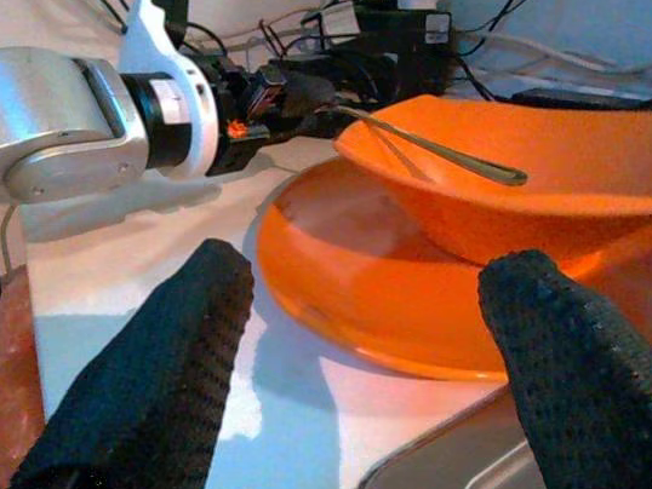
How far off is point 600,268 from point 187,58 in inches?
9.45

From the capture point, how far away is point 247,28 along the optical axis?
2.279ft

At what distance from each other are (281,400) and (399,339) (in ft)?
0.174

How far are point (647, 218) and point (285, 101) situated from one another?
0.624ft

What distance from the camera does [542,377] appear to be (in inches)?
3.12

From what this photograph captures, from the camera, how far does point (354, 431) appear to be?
173mm

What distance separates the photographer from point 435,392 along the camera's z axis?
18.6 centimetres

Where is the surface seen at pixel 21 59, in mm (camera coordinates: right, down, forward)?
(-128, -78, 204)

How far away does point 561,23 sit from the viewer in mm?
507

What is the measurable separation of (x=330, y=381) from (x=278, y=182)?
22.2 centimetres

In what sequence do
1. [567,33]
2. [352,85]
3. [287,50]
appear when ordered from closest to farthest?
1. [567,33]
2. [352,85]
3. [287,50]

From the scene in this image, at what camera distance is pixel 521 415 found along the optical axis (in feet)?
0.286

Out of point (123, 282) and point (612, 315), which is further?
point (123, 282)

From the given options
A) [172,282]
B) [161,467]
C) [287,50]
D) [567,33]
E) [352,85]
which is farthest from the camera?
[287,50]

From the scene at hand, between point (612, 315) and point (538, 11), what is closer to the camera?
point (612, 315)

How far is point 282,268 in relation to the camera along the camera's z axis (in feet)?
0.826

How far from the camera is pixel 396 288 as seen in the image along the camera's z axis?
24.1cm

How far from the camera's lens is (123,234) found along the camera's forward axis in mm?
316

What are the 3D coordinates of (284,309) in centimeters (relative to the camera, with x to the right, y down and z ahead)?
(-1.8, 2.8, 21.6)

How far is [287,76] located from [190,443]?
0.245 m

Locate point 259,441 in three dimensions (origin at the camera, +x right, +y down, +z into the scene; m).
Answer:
(-0.023, 0.069, 0.172)

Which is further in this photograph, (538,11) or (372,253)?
(538,11)

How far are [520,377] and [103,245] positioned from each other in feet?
0.915
